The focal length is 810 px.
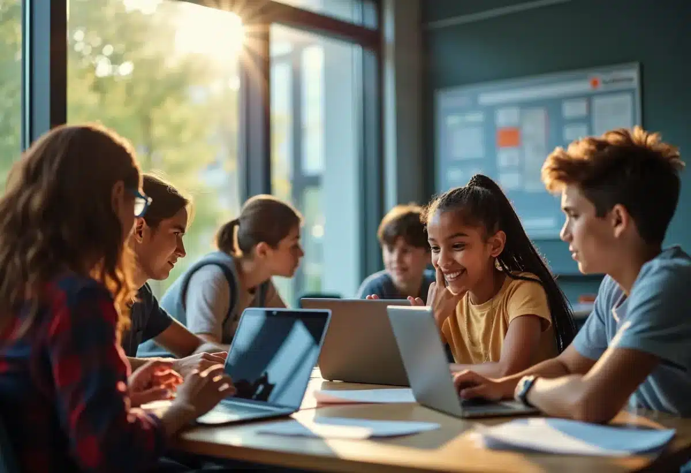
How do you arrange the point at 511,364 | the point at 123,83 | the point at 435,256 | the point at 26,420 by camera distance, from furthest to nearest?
1. the point at 123,83
2. the point at 435,256
3. the point at 511,364
4. the point at 26,420

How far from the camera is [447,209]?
7.01 ft

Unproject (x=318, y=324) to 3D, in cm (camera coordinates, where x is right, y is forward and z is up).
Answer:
(-5, 159, -17)

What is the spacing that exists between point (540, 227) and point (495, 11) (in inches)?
51.1

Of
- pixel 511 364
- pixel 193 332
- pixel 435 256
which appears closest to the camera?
pixel 511 364

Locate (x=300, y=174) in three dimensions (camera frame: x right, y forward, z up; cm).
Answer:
(-29, 518, 40)

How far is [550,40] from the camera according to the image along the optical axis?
15.0 feet

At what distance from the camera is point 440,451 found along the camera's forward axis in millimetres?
1200

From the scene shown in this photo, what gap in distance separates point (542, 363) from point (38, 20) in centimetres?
249

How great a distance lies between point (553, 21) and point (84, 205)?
12.4 ft

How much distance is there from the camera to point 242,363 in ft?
5.58

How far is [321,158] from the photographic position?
17.1ft

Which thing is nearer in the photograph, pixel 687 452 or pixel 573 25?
pixel 687 452

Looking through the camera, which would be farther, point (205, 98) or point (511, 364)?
point (205, 98)

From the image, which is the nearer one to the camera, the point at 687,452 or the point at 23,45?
the point at 687,452

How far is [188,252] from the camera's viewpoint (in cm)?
417

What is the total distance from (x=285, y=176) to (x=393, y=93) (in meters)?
0.84

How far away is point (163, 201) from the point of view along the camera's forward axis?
7.41 feet

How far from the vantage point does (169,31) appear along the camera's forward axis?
12.9ft

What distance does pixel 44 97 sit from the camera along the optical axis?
3178 mm

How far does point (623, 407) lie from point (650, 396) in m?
0.15

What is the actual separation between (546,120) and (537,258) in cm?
257

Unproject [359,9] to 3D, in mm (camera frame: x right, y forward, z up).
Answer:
(86, 4906, 1377)
